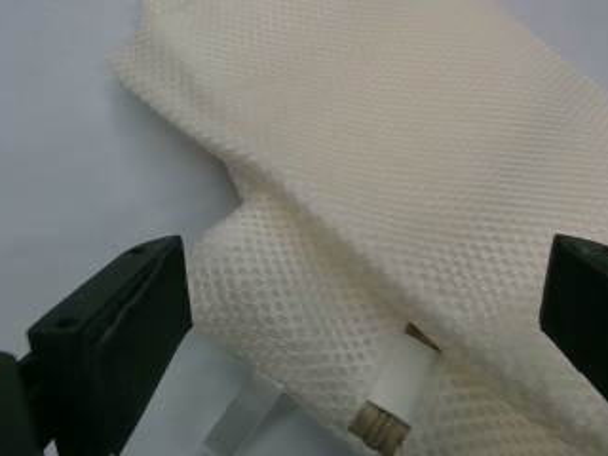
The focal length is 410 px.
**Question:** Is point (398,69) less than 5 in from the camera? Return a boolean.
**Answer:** false

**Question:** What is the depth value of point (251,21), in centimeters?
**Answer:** 21.1 cm

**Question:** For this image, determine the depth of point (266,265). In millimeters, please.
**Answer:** 130 mm

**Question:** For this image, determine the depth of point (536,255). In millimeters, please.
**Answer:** 144 mm

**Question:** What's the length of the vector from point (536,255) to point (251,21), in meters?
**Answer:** 0.173 m

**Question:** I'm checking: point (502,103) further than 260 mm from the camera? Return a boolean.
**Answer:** false

